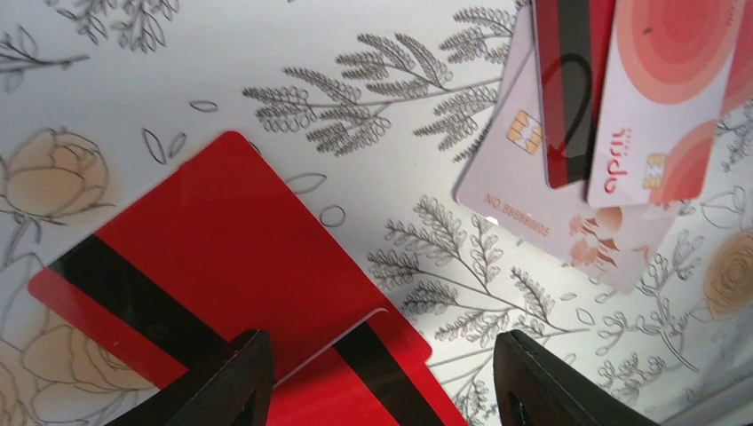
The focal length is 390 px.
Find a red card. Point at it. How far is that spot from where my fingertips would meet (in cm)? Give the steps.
Where the fingertips would meet: pixel (385, 350), depth ~ 9.5 cm
Red card: pixel (215, 262), depth ~ 9.0 cm
Forward = object depth - fingertip depth = 9.0 - 9.5 = -0.5 cm
Right of the fingertips ~ -4.0 cm
Down from the fingertips ~ -2.3 cm
Straight-line distance = sqrt(forward**2 + right**2 + down**2) = sqrt((-0.5)**2 + (-4.0)**2 + (-2.3)**2) = 4.6 cm
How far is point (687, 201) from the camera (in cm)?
13.8
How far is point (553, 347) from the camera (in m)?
0.134
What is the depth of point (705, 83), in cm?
12.5
